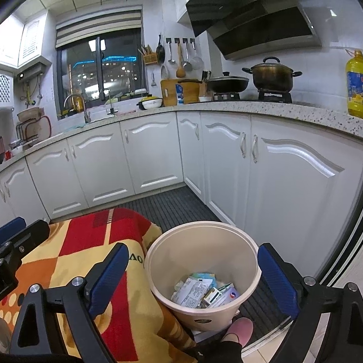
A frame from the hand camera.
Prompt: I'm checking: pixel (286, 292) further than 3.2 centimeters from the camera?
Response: yes

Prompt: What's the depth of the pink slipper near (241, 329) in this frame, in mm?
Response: 435 millimeters

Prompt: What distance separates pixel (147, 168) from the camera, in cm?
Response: 147.6 centimeters

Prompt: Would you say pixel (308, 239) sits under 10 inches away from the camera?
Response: no

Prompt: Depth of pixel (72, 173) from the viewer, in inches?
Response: 49.2 inches

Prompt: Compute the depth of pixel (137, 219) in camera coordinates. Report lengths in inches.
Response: 18.0 inches

